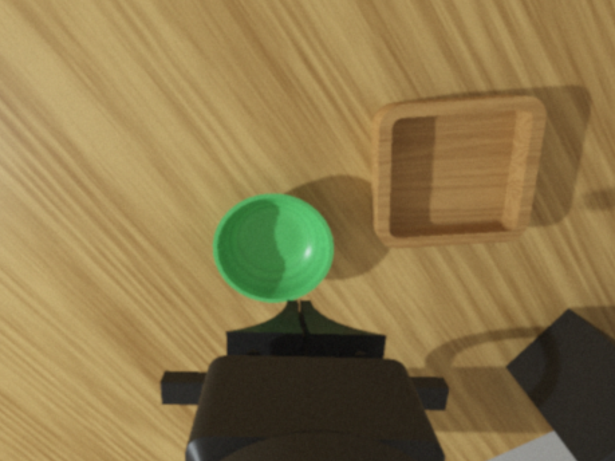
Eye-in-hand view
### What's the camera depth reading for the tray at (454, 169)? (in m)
0.243 m

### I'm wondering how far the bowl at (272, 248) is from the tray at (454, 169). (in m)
0.134 m

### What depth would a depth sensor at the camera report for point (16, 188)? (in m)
0.233 m

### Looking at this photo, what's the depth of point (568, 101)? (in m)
0.233 m

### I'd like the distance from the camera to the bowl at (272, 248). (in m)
0.258 m

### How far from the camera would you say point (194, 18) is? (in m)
0.199 m

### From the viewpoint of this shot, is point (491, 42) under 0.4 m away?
yes

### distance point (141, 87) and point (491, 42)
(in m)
0.215 m

